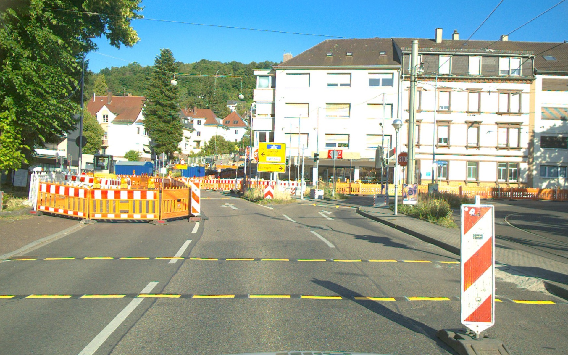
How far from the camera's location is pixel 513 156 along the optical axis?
47580mm

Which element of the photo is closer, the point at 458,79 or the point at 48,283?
the point at 48,283

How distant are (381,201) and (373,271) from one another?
18.9 metres

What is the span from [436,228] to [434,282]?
7612mm

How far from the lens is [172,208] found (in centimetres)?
1555

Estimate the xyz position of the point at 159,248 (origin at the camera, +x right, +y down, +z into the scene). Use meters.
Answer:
(-2.68, 1.46, 9.95)

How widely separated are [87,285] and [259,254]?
11.7ft

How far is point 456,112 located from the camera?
47.8m

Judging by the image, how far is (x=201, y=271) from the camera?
7.78 m

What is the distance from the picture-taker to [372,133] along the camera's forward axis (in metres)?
48.2

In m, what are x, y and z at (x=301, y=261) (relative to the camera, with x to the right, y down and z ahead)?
(0.24, 1.52, 8.73)

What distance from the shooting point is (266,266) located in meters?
8.17

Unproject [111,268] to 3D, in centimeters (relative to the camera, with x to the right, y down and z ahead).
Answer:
(-292, 147, 785)

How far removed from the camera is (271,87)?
177 ft

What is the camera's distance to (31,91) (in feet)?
53.9

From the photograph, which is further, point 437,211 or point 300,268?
point 437,211

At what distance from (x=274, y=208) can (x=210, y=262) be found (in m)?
14.5

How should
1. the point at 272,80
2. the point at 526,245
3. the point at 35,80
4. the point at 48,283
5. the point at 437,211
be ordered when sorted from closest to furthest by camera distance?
1. the point at 48,283
2. the point at 526,245
3. the point at 35,80
4. the point at 437,211
5. the point at 272,80

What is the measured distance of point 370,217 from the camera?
19.3 meters

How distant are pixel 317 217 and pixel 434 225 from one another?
485cm

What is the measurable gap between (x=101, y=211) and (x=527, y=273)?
15187mm

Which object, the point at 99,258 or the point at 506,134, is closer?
the point at 99,258

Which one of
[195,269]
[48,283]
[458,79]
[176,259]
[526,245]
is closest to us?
[48,283]
